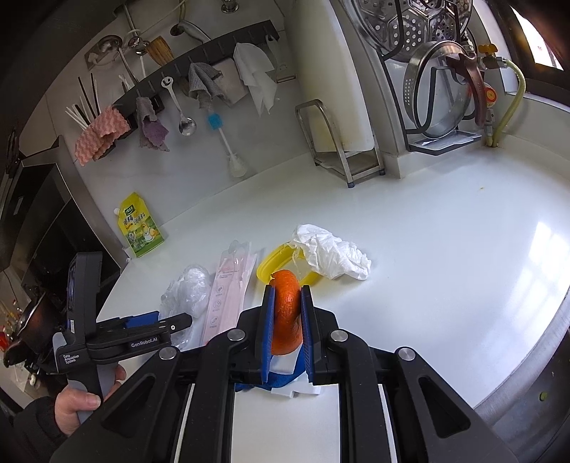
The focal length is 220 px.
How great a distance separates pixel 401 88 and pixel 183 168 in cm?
53.7

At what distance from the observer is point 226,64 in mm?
383

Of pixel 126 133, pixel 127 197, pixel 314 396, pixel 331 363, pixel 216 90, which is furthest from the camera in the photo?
pixel 127 197

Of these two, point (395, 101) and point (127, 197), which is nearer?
point (395, 101)

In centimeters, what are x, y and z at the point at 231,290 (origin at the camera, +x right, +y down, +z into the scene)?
(-6.7, 5.8, 25.7)

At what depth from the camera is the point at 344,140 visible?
0.32 metres

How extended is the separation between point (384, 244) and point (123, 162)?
0.67 meters

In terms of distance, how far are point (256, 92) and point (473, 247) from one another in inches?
18.94

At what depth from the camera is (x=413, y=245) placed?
213mm

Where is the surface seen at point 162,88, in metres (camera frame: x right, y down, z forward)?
(-0.296, -0.370, 0.365)

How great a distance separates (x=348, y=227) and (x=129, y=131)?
574mm

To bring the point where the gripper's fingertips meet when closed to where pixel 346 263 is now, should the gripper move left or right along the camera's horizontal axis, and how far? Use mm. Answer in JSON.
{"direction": "right", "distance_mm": 52}

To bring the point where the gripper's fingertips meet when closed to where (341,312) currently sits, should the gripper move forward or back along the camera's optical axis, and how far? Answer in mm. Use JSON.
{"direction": "forward", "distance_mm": 60}

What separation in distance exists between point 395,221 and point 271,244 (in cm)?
18.1

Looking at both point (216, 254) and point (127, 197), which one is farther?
point (127, 197)

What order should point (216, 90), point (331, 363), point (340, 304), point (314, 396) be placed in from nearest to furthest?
1. point (331, 363)
2. point (314, 396)
3. point (340, 304)
4. point (216, 90)

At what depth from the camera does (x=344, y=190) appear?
0.38 metres

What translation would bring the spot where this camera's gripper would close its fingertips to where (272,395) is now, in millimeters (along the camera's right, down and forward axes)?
(-12, 86, 16)

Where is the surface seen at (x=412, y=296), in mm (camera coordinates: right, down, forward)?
(112, 48, 168)

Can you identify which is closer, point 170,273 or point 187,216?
point 170,273

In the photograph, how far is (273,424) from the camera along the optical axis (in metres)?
0.12

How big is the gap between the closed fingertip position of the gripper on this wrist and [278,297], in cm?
1.6

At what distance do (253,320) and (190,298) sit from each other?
0.18 meters

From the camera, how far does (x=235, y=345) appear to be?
0.07 meters

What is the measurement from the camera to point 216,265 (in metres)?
0.35

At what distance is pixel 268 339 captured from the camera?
7.8 centimetres

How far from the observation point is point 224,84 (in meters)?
0.41
